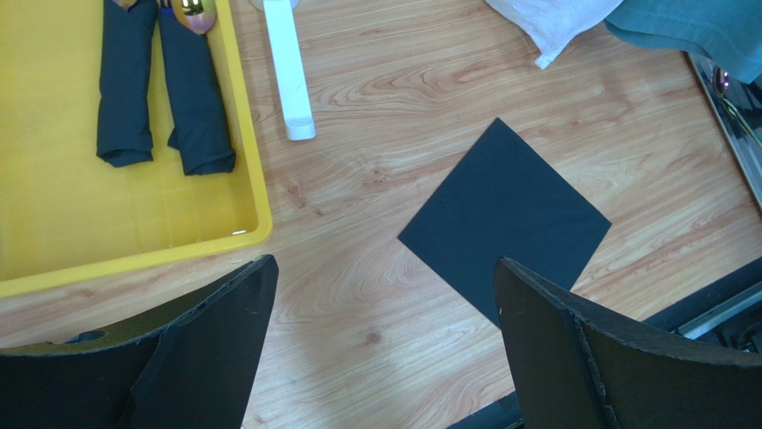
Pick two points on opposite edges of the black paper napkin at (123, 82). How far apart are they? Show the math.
Physical size: about 4.5 cm
Edges: (100, 82), (148, 83)
Apparent size = sqrt((148 - 100)^2 + (83 - 82)^2) = 48 px
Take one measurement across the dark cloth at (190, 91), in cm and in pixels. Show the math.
Physical size: about 4.7 cm
Edges: (169, 96), (218, 85)
Apparent size = sqrt((218 - 169)^2 + (96 - 85)^2) = 50 px
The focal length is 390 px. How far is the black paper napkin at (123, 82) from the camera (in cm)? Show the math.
Depth = focal length * physical size / apparent size = 390 * 4.5 / 48 = 36.6 cm
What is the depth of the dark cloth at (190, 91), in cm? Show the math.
Depth = focal length * physical size / apparent size = 390 * 4.7 / 50 = 36.7 cm
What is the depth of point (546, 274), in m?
0.45
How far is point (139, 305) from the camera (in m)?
0.36
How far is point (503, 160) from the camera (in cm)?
46.7
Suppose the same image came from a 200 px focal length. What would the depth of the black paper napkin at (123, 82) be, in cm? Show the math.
Depth = focal length * physical size / apparent size = 200 * 4.5 / 48 = 18.8 cm
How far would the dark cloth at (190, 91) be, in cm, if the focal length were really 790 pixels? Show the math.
Depth = focal length * physical size / apparent size = 790 * 4.7 / 50 = 74.3 cm
